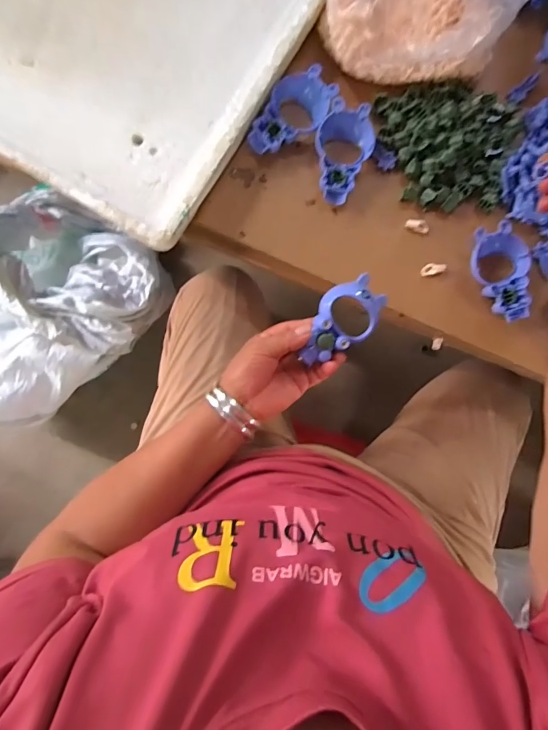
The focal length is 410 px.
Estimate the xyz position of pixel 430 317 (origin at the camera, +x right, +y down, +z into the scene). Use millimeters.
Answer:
(174, -53, 454)

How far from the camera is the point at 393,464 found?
481 millimetres

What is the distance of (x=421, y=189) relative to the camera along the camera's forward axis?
0.443m

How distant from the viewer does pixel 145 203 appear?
0.420 metres

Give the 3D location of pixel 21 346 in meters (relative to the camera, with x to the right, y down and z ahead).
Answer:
(-0.432, -0.031, 0.698)

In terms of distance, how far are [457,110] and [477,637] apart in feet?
1.629

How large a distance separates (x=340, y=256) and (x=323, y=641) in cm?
35.8

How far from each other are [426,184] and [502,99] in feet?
0.462

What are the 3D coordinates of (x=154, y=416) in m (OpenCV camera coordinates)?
(-0.143, 0.062, 0.488)

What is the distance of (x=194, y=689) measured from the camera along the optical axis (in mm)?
185

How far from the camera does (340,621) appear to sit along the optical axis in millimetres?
222

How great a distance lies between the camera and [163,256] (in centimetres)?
82.4

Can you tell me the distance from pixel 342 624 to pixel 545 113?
54.9cm

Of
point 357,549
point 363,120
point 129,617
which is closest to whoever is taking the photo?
point 129,617

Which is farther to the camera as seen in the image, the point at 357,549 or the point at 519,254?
the point at 519,254

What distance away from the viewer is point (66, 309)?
2.091ft

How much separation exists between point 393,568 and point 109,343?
0.561m

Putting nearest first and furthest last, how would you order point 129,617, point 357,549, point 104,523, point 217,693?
1. point 217,693
2. point 129,617
3. point 357,549
4. point 104,523

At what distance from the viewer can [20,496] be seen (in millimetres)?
831

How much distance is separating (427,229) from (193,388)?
320mm

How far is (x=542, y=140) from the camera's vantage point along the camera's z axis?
1.495ft

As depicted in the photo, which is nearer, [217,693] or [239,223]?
[217,693]

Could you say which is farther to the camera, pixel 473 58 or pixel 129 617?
pixel 473 58
